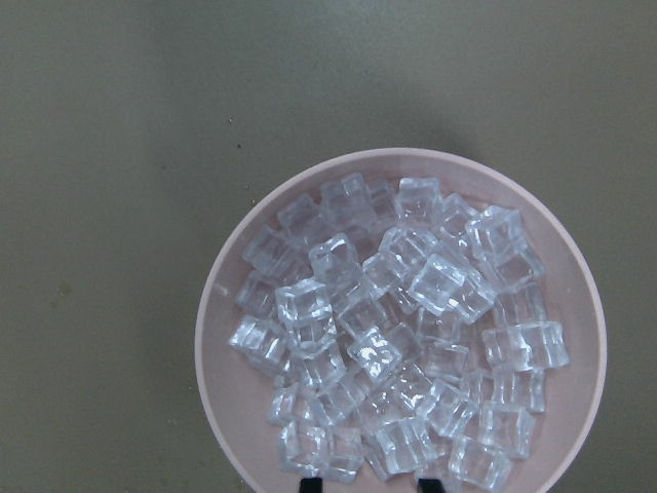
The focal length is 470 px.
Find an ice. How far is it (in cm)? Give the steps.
Location: (505, 423)
Edge pixels: (502, 449), (510, 405)
Size in pixels = sqrt((510 - 502)**2 + (449 - 405)**2) = 45 px
Real size ~ 2.4 cm
Distance from the camera = focal length * real size / size in pixels = 470 * 2.4 / 45 = 25.1 cm
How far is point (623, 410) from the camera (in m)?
0.32
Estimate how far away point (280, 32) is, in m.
0.32
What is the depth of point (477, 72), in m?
0.32
